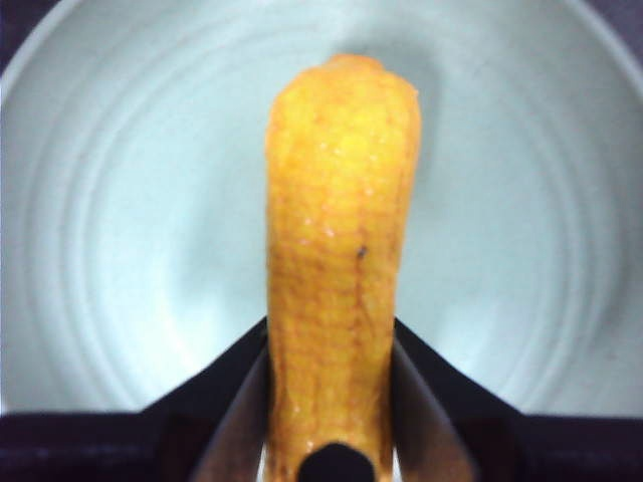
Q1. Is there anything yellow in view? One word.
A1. Yes

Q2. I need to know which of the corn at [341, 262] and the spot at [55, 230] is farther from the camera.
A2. The spot at [55, 230]

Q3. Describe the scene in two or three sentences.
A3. A yellow-orange object that looks like an ear of corn is between the dark fingers of a gripper. Behind it is a pale, round dish with faint circular ridges. The surroundings at the corners are dark.

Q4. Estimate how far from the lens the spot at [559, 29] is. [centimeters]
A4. 12.3 cm

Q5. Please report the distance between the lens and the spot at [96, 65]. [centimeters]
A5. 12.7 cm

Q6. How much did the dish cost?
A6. Can't tell from the photo.

